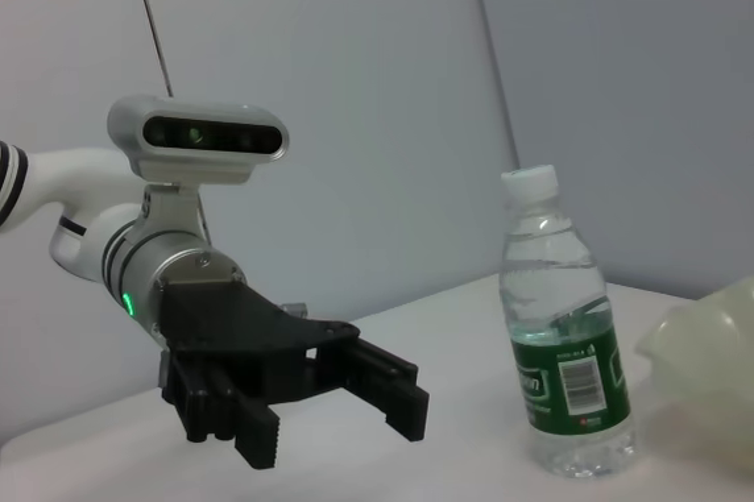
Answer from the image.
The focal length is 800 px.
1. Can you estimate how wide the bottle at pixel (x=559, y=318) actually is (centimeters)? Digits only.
5.7
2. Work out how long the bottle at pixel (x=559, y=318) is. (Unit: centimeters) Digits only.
17.8
